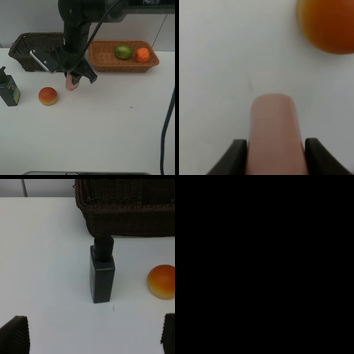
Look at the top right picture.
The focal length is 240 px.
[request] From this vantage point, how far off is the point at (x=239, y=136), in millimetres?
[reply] 219
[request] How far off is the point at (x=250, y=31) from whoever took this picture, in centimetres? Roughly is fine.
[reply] 18
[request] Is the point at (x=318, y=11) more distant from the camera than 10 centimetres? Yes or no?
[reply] yes
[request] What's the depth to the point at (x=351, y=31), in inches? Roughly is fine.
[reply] 5
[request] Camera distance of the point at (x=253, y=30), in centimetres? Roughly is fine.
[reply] 18
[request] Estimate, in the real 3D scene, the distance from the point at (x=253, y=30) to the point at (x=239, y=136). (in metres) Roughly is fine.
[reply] 0.10
